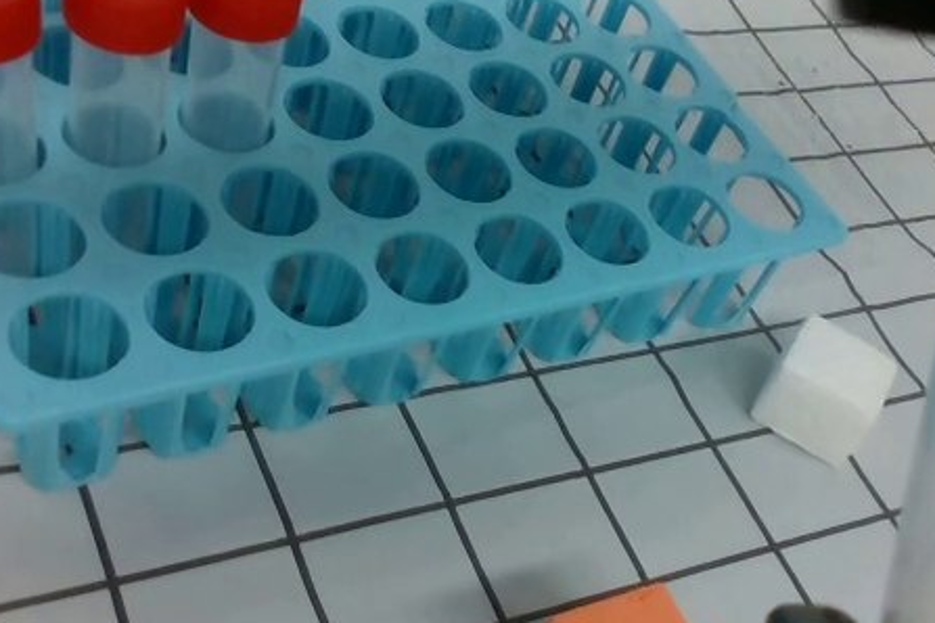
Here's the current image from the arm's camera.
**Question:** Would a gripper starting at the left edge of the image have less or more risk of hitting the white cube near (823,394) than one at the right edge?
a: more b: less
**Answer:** b: less

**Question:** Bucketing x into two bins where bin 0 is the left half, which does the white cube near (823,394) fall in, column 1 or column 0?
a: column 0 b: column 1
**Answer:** b: column 1

